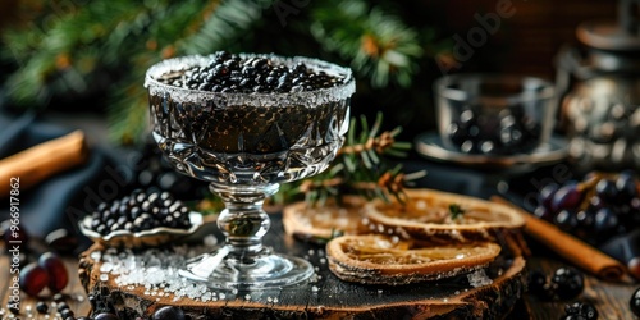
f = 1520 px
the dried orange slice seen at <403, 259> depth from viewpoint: 27 inches
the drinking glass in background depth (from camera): 36 inches
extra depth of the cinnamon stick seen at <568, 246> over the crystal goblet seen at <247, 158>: 5 inches
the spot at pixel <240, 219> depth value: 27 inches
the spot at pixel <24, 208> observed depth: 33 inches
